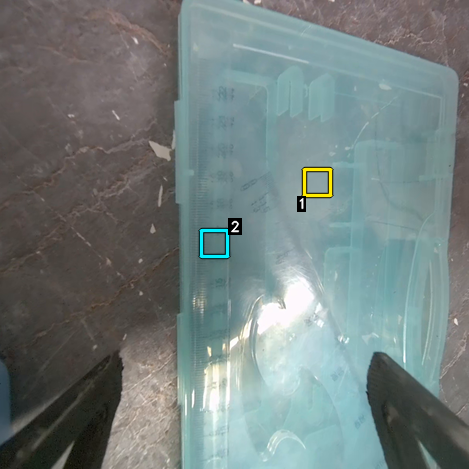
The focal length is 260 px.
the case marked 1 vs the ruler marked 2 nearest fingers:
ruler
